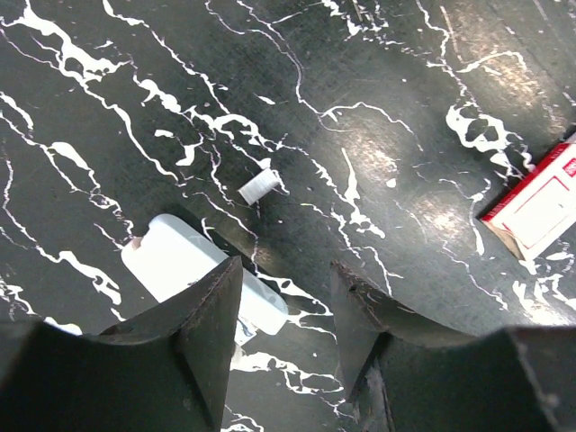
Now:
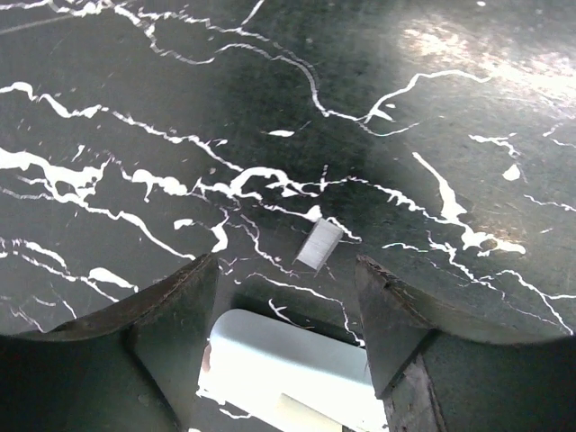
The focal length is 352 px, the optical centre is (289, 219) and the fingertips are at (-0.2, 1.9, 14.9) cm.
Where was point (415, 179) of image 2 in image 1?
[337, 165]
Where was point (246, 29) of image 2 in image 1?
[273, 26]
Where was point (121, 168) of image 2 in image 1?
[135, 72]
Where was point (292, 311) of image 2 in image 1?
[216, 233]
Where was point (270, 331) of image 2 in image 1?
[195, 243]
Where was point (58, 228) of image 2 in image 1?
[45, 94]
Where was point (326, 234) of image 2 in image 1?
[267, 181]
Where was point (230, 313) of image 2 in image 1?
[169, 217]
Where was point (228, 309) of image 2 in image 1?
[168, 212]
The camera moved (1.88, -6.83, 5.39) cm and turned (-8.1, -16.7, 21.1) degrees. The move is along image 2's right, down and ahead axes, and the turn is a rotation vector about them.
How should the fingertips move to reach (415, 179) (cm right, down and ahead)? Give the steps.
Match in image 1: (337, 165)
Lens distortion: small
Corrected for the turn = (337, 165) rotated by (8.1, 16.7, -21.1) degrees = (414, 71)
Parallax in y = 71 − 179 = -108 px
Pixels from centre = 71 − 219 = -148 px
Depth = (focal length × move down − pixels from centre × move ahead) ÷ parallax = (352 × (-6.83) − (-148) × 5.39) ÷ (-108) = (-2404.16 − (-797.72)) ÷ (-108) = -1606.44 ÷ (-108) = 14.9 cm
Right of the camera = (x − centre x) × depth ÷ focal length = (415 − 289) × 14.9 ÷ 352 = 5.3 cm
Down from the camera = (y − centre y) × depth ÷ focal length = (179 − 219) × 14.9 ÷ 352 = -1.7 cm
Offset = (right, down, depth) − fingertips = (5.3, -1.7, 14.9) − (-0.2, 1.9, 14.9) = (5.5, -3.6, 0.0) cm
Would closing now pinch that exact spot? no
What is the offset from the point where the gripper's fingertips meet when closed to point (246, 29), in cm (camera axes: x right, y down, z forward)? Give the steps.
Match in image 1: (273, 26)
Lens distortion: small
Corrected for the turn = (273, 26) rotated by (8.1, 16.7, -21.1) degrees = (292, -42)
Parallax in y = -42 − 29 = -71 px
Pixels from centre = -42 − 219 = -261 px
Depth = (focal length × move down − pixels from centre × move ahead) ÷ parallax = (352 × (-6.83) − (-261) × 5.39) ÷ (-71) = (-2404.16 − (-1406.79)) ÷ (-71) = -997.37 ÷ (-71) = 14.0 cm
Right of the camera = (x − centre x) × depth ÷ focal length = (246 − 289) × 14.0 ÷ 352 = -1.7 cm
Down from the camera = (y − centre y) × depth ÷ focal length = (29 − 219) × 14.0 ÷ 352 = -7.6 cm
Offset = (right, down, depth) − fingertips = (-1.7, -7.6, 14.0) − (-0.2, 1.9, 14.9) = (-1.5, -9.5, -0.9) cm
Would closing now pinch that exact spot? no
